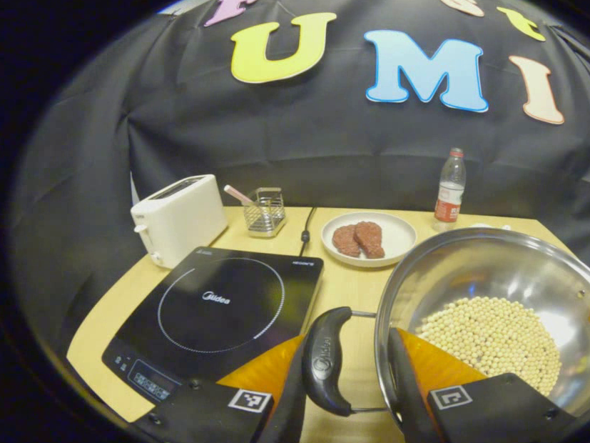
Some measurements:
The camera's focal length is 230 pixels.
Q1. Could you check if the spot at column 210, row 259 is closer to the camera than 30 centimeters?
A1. no

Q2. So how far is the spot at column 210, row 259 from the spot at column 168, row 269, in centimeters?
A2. 18.1 centimeters

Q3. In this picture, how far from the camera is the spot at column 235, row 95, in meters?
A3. 0.572 meters

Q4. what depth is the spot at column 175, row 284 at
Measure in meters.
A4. 0.344 meters

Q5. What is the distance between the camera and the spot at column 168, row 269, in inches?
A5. 19.3 inches

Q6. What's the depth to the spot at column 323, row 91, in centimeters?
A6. 52.0 centimeters

